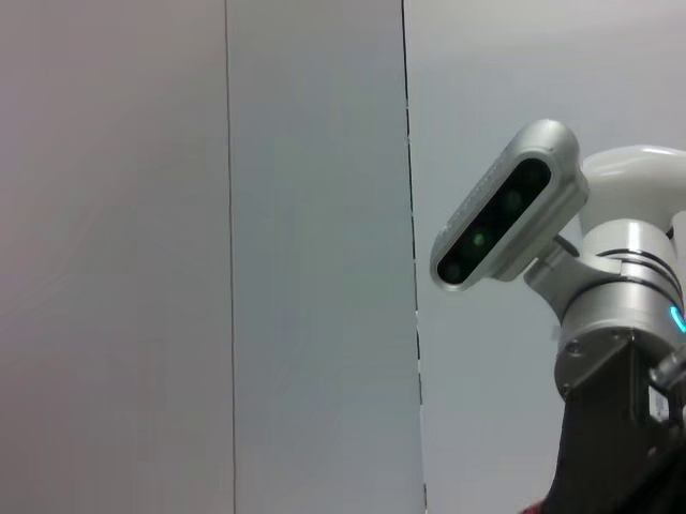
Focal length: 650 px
The z-distance from the camera to pixel 296,448 is 71.1 centimeters.
The camera sees pixel 278,308 at a depth of 69.8 centimeters.
Seen from the camera, pixel 672,66 lies at a depth of 81.7 centimeters.
The z-distance from the camera to pixel 406,87 is 96.8 centimeters.
The camera sees pixel 645,107 at a depth of 82.5 centimeters.
The distance from the camera to pixel 238,150 is 66.1 centimeters.
The distance from the camera to pixel 182,197 comes out to 59.3 centimeters.
